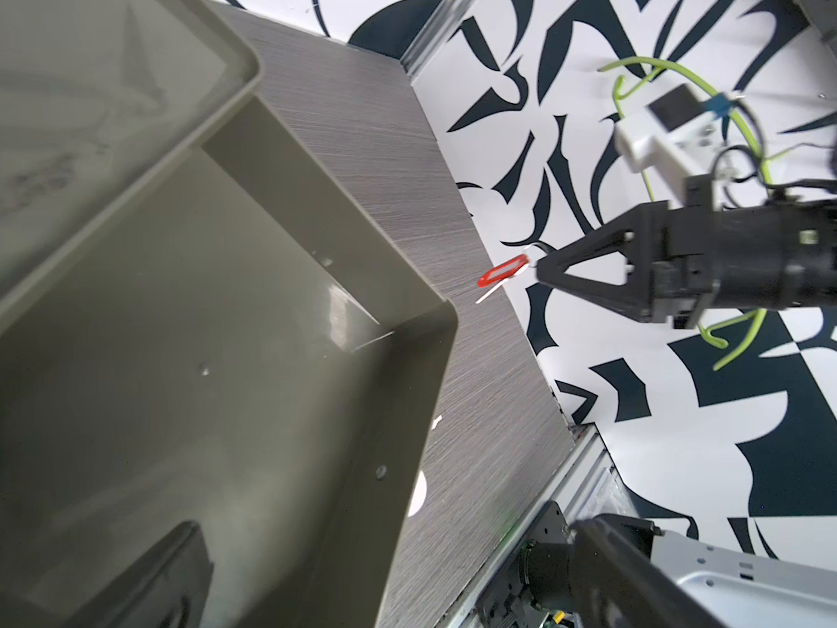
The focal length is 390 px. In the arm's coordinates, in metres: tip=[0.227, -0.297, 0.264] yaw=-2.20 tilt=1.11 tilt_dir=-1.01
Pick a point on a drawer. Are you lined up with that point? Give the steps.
Drawer: at (178, 352)
Going straight down, the gripper lands at: (236, 551)
Error right in the image ≈ -0.043 m
Error up in the image ≈ 0.075 m
Image right, in the arm's axes = (cos(yaw), sin(yaw)) = (cos(-2.20), sin(-2.20)) = (-0.589, -0.808)
Image up, in the arm's axes = (-sin(yaw), cos(yaw)) = (0.808, -0.589)
Move = error right × image right + error up × image up = -0.043 × (-0.589, -0.808) + 0.075 × (0.808, -0.589) = (0.086, -0.009) m
Goal = tip + move = (0.227, -0.297) + (0.086, -0.009) = (0.313, -0.306) m
Distance to move = √(0.086² + (-0.009)²) = 0.086 m
Lined up (within 0.02 m)? 0.086 ≥ 0.02, so no
